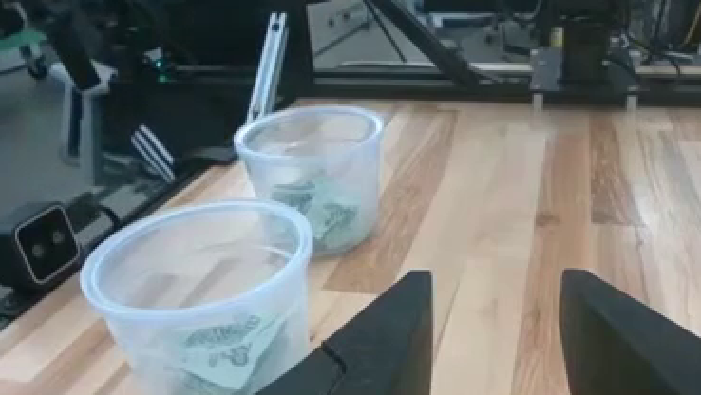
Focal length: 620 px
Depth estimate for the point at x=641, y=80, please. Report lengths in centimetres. ~69.4 centimetres
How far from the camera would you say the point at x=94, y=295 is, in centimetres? ~28.4 centimetres
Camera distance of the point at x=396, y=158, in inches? ~23.9 inches
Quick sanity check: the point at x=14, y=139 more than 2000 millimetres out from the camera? yes
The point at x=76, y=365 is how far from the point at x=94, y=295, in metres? ~0.118 metres
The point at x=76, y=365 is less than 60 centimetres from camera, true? yes
